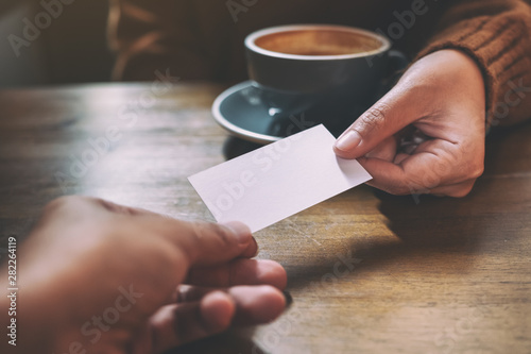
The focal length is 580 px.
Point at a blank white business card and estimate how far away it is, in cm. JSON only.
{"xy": [277, 179], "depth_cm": 32.1}
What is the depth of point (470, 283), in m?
0.290
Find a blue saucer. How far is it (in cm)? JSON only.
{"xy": [247, 115], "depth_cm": 44.6}
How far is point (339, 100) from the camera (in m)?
0.406
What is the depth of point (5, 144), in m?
0.459
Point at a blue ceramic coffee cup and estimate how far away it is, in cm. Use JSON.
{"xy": [320, 69], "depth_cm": 38.3}
